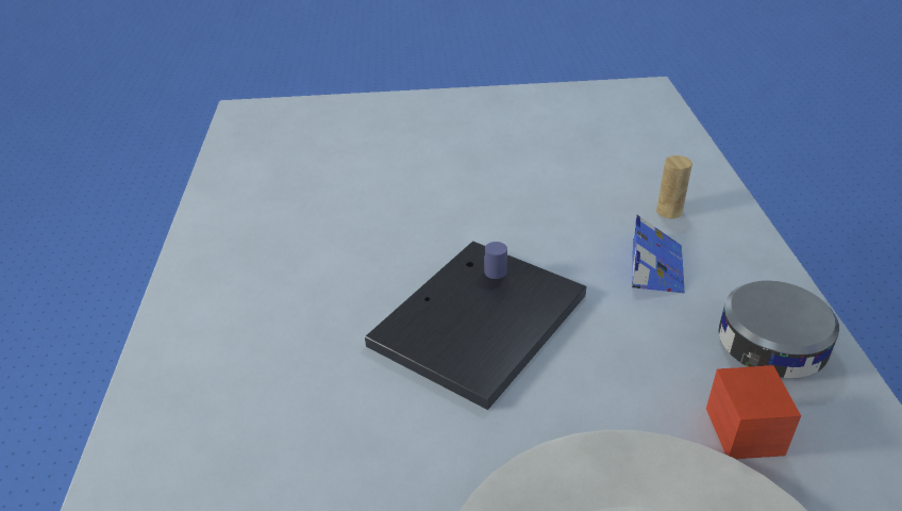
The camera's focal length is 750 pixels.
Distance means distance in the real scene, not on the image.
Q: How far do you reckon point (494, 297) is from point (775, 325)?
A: approx. 0.23 meters
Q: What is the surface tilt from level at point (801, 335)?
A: approx. 0°
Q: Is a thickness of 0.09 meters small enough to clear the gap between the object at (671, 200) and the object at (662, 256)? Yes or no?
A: no
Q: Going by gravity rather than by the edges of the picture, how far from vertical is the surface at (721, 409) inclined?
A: approx. 0°
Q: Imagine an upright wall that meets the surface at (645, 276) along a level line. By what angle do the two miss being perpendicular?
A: approx. 90°
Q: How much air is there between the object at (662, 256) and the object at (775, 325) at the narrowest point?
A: approx. 0.04 meters
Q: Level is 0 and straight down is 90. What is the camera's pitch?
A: approx. 38°
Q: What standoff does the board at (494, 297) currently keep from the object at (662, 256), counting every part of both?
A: approx. 0.04 meters
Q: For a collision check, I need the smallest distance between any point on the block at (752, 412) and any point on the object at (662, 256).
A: approx. 0.13 meters
